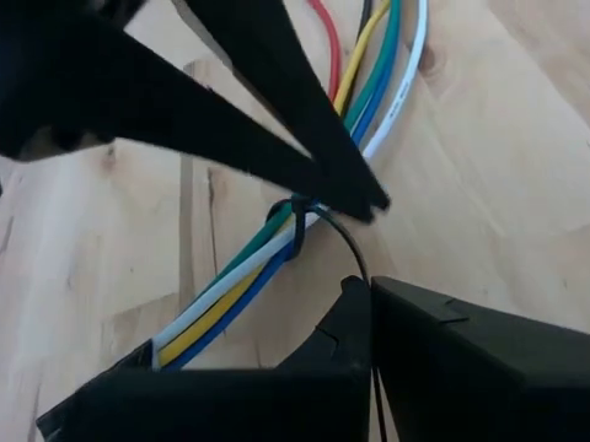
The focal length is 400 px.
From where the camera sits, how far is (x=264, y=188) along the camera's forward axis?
18.8 centimetres

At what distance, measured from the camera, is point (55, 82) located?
7.5 cm

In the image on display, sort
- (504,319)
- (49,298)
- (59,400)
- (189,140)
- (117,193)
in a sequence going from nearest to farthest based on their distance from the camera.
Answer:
1. (504,319)
2. (189,140)
3. (59,400)
4. (49,298)
5. (117,193)

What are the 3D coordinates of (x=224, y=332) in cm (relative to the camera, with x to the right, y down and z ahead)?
(-2.7, 4.3, 15.8)

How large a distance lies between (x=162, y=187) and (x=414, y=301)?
0.172m

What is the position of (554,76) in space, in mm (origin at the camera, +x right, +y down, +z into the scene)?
(107, -60, 155)

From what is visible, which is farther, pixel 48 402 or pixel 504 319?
pixel 48 402

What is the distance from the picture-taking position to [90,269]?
20.8 cm

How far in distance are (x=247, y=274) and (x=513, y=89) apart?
0.134 m

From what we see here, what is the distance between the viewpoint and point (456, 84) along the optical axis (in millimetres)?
174

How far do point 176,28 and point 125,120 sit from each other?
0.855 ft

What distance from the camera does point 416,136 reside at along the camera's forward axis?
168 millimetres

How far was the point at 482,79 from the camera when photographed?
169 mm

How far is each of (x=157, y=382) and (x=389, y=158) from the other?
14.7cm

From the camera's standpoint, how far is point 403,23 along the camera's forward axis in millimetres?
209

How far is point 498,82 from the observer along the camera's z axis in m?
0.165

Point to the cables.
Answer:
(259, 273)

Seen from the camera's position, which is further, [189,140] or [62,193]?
[62,193]
